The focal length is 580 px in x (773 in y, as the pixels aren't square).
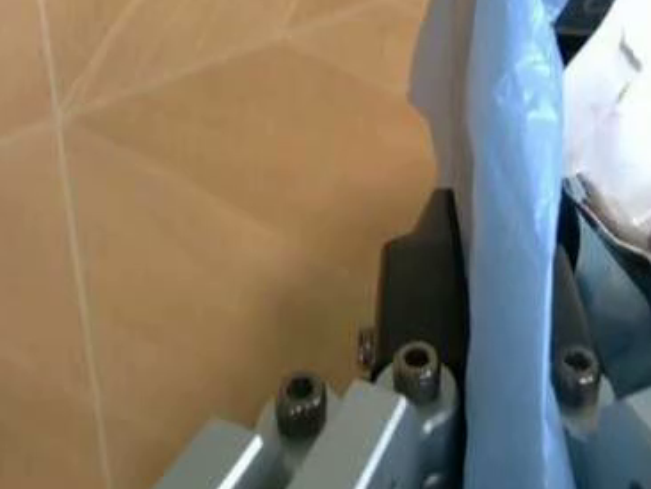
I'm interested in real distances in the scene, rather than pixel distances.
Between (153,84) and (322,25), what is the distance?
0.158 m

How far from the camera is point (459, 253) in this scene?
0.114m

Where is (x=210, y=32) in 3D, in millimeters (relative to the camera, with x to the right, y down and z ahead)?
(-104, -148, 555)

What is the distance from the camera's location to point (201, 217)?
0.496m

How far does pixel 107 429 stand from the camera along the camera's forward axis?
0.446 meters

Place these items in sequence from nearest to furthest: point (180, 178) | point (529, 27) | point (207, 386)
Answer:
point (529, 27), point (207, 386), point (180, 178)

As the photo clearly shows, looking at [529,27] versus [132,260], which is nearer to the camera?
[529,27]

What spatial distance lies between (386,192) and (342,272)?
0.067 metres

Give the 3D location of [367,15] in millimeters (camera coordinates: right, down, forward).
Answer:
(42, -167, 555)

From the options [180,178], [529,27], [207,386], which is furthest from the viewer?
[180,178]

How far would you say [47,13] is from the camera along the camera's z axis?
56.9cm

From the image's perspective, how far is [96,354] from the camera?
1.523 feet

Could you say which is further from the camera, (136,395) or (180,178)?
(180,178)

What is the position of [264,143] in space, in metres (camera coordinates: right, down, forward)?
(-0.051, -0.067, 0.515)

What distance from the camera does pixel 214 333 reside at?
46.4cm

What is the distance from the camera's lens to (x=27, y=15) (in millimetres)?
571

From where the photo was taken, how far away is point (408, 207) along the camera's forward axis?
48.5 cm

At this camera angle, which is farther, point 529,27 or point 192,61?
point 192,61

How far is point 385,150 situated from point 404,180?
0.093ft

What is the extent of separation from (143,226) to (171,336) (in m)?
0.077

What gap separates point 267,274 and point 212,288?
0.043 metres

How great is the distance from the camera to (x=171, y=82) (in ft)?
1.771

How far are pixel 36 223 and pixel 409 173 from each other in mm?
306
